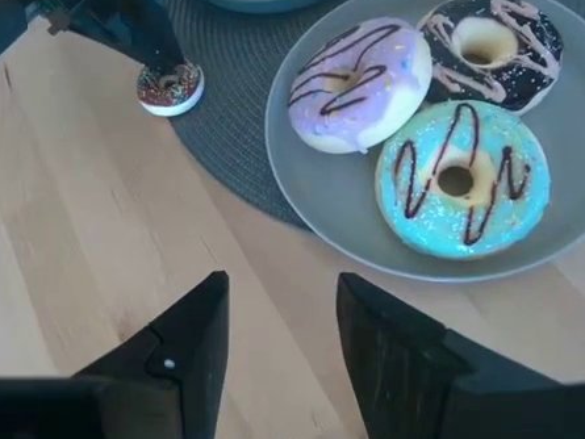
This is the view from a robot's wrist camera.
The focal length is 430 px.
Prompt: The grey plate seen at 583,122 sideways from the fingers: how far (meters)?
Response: 0.175 m right

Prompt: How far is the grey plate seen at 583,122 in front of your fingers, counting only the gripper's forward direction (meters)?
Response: 0.145 m

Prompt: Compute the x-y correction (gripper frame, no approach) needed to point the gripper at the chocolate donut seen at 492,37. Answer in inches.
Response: 5.1 in right and 2.9 in up

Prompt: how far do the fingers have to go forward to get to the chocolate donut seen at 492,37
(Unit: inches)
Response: 6.7 in

